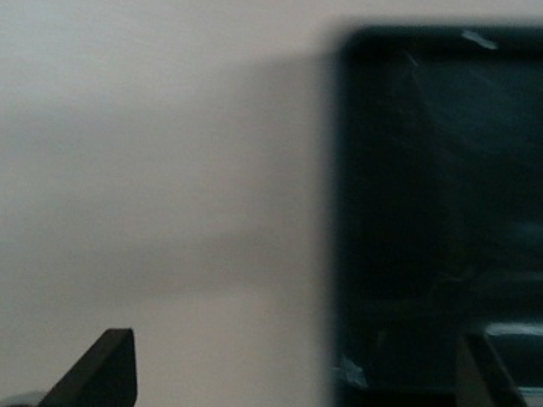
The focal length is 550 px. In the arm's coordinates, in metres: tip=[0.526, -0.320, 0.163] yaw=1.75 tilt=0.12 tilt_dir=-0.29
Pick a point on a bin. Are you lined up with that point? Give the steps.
Bin: pixel (481, 176)
Where the gripper would land: (328, 204)
Offset right in the picture: about 0.091 m
Offset up in the picture: about 0.017 m
Picture right, in the arm's axes = (cos(yaw), sin(yaw)) = (cos(1.75), sin(1.75)) = (-0.178, 0.984)
Picture up, in the arm's axes = (-sin(yaw), cos(yaw)) = (-0.984, -0.178)
Move = offset right * picture right + offset up * picture up = 0.091 * (-0.178, 0.984) + 0.017 * (-0.984, -0.178) = (-0.033, 0.087) m
Target = tip + move = (0.526, -0.320) + (-0.033, 0.087) = (0.493, -0.233) m
Distance to move = sqrt((-0.033)^2 + 0.087^2) = 0.093 m
Lined up (within 0.02 m)? 0.093 >= 0.02, so no
